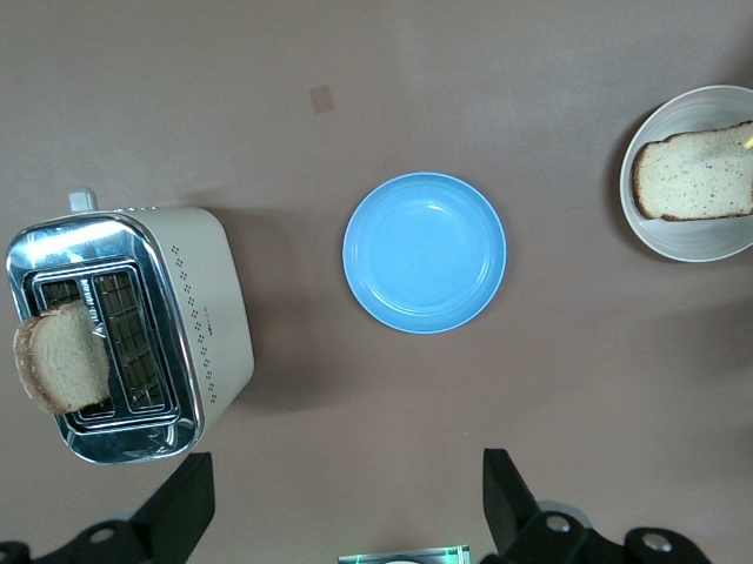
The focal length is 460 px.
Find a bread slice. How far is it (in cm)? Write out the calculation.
Pixel: (694, 175)
Edges: (690, 133), (697, 218)
Apparent size = sqrt((697 - 690)^2 + (218 - 133)^2) = 85 px
Physical size: about 9.9 cm
Depth = focal length * physical size / apparent size = 460 * 9.9 / 85 = 53.6 cm
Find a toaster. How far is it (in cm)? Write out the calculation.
Pixel: (153, 275)
Edges: (104, 211), (171, 454)
Apparent size = sqrt((171 - 104)^2 + (454 - 211)^2) = 252 px
Physical size: about 24.4 cm
Depth = focal length * physical size / apparent size = 460 * 24.4 / 252 = 44.5 cm
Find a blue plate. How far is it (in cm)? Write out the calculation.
Pixel: (425, 247)
Edges: (342, 253), (505, 253)
Apparent size = 505 - 342 = 163 px
Physical size: about 20.0 cm
Depth = focal length * physical size / apparent size = 460 * 20.0 / 163 = 56.4 cm
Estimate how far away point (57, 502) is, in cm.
68.7
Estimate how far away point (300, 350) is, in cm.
61.6
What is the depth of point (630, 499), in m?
0.638
